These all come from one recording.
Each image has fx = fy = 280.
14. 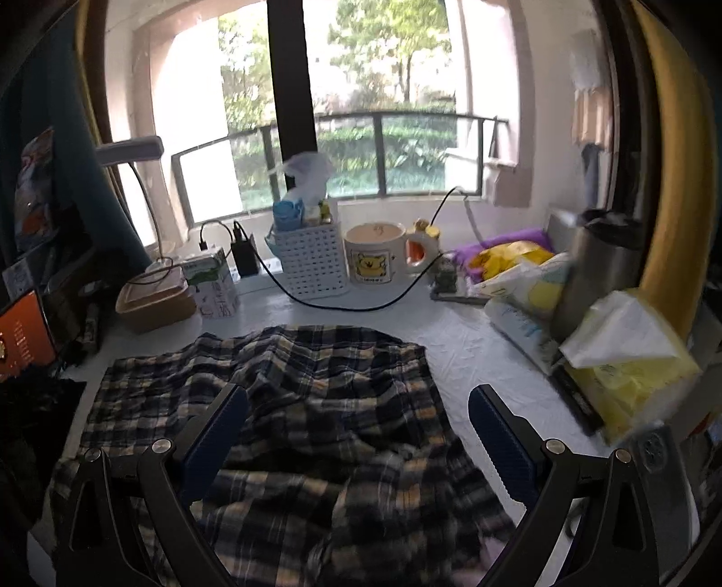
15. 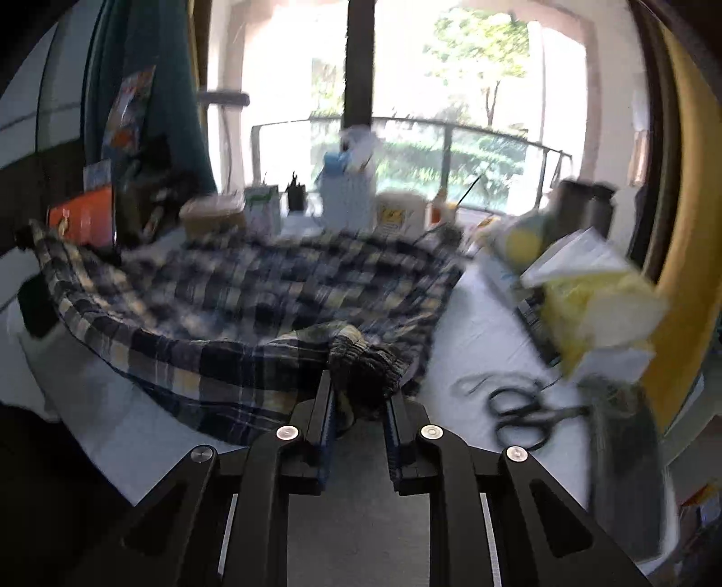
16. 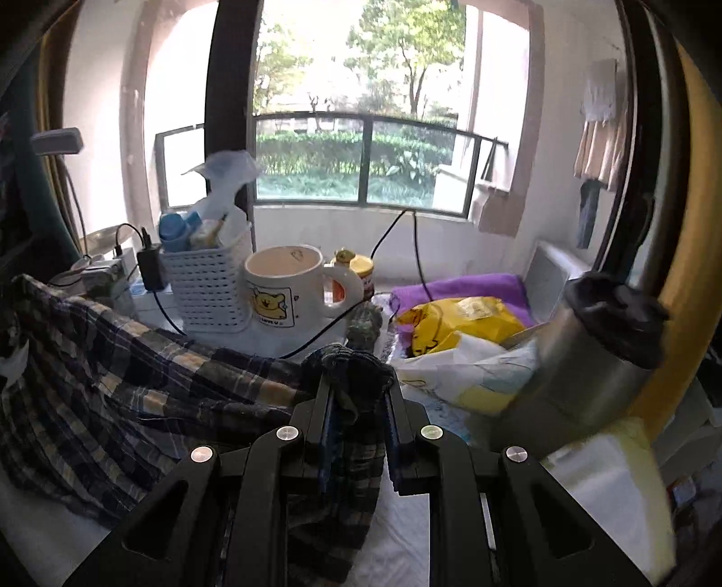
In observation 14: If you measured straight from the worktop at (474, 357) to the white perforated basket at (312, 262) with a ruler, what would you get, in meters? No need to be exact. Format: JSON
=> {"estimate_m": 0.26}
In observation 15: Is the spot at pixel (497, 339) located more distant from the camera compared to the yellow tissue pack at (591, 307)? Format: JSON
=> {"estimate": true}
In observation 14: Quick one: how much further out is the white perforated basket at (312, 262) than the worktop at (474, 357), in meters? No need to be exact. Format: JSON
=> {"estimate_m": 0.11}
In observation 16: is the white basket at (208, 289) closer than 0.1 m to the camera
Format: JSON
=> {"estimate": false}
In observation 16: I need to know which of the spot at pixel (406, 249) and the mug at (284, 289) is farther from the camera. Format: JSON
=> {"estimate": "spot at pixel (406, 249)"}
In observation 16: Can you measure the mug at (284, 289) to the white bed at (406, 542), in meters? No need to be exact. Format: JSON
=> {"estimate_m": 0.27}
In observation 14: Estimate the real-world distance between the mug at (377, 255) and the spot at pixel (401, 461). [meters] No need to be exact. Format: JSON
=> {"estimate_m": 0.30}
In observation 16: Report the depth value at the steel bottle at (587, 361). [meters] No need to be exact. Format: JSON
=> {"estimate_m": 0.11}
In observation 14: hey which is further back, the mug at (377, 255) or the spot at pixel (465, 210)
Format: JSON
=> {"estimate": "spot at pixel (465, 210)"}
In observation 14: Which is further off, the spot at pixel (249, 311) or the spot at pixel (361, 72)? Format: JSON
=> {"estimate": "spot at pixel (361, 72)"}
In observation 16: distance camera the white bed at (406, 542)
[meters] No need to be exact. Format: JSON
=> {"estimate_m": 0.14}
